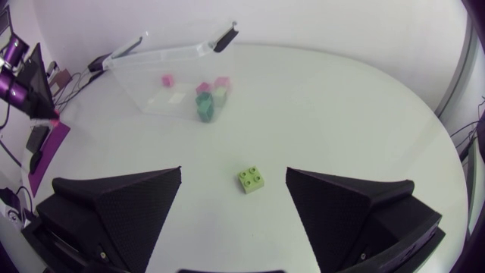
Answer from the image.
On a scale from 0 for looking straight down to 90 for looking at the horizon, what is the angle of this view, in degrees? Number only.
38
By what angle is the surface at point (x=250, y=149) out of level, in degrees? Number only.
0
